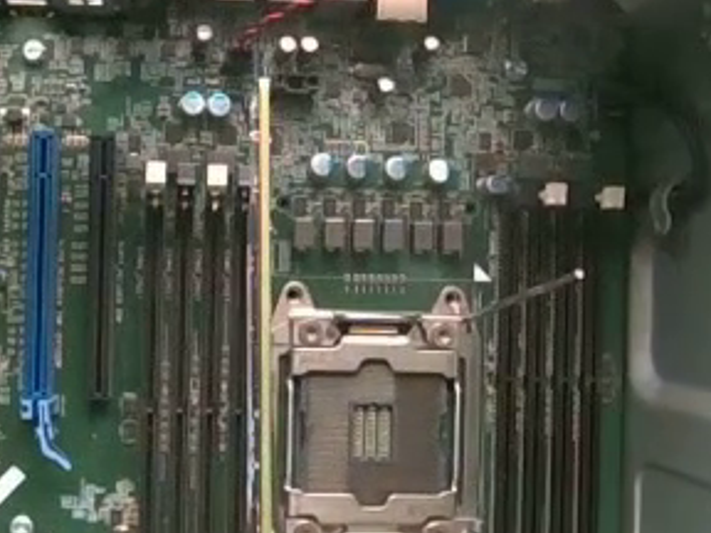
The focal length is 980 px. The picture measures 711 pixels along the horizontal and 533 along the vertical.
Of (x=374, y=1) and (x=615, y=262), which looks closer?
(x=374, y=1)

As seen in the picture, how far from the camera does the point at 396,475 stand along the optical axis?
13.61 inches

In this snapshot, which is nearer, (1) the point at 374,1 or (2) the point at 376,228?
(1) the point at 374,1

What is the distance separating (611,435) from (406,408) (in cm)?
7.5

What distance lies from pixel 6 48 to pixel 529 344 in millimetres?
211

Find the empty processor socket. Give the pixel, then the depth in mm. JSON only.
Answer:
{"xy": [376, 428], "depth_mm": 345}

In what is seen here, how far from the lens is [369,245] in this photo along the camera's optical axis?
34.1 centimetres

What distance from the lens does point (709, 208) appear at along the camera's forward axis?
32.7 centimetres

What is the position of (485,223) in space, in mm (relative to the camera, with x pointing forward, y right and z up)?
(357, 45, 15)

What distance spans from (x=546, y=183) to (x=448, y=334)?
61 millimetres

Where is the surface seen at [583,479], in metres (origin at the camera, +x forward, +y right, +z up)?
(0.359, 0.079, -0.076)

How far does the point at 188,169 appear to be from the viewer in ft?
1.043

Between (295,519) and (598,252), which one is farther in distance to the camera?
(598,252)

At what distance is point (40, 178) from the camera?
12.43 inches

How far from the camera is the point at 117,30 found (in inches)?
13.10

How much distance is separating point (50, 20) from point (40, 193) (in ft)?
0.206

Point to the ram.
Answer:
(270, 326)

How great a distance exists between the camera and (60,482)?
0.325 meters

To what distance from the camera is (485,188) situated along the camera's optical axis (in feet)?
1.154
